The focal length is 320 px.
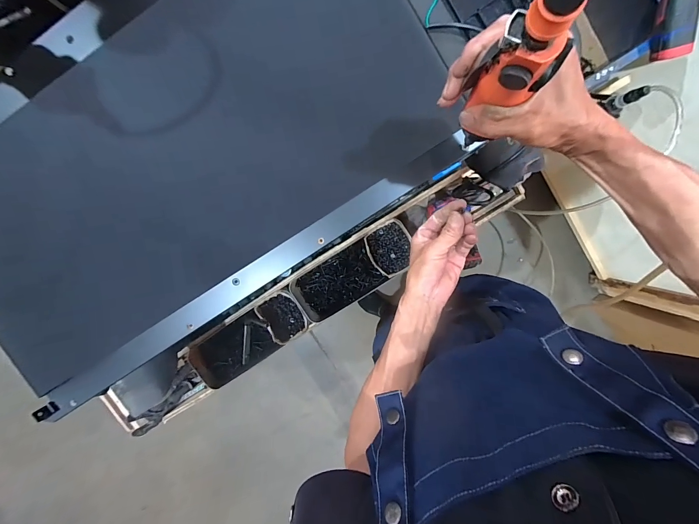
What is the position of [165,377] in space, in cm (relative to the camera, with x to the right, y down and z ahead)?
(-34.7, 21.8, 59.5)

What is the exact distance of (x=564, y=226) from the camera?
130.4cm

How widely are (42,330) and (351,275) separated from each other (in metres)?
0.578

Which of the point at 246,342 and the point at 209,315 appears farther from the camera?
the point at 246,342

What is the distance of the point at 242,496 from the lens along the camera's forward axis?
6.477 ft

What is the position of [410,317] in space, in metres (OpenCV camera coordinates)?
(0.084, 0.075, 0.433)

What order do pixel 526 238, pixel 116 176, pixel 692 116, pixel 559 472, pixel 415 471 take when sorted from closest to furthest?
1. pixel 559 472
2. pixel 415 471
3. pixel 116 176
4. pixel 692 116
5. pixel 526 238

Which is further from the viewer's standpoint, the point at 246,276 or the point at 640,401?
the point at 246,276

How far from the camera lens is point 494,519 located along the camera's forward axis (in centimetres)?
20.1

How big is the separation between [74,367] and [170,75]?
51.3 centimetres

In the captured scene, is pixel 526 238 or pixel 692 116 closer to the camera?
pixel 692 116

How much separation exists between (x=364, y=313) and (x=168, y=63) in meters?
1.094

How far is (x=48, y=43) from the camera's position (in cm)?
47.3

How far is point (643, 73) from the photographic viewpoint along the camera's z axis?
2.330ft

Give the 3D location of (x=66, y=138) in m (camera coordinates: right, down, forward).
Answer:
(-0.459, -0.200, 0.513)

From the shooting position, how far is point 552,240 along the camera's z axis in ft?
4.464

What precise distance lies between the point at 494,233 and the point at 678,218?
1124 mm

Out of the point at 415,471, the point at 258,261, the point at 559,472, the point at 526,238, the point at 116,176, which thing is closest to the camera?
the point at 559,472

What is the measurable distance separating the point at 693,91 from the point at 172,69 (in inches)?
40.08

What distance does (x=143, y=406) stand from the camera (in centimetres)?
57.9

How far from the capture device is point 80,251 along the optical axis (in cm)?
49.9

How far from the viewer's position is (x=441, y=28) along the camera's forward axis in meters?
0.490

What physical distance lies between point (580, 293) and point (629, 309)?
0.186m
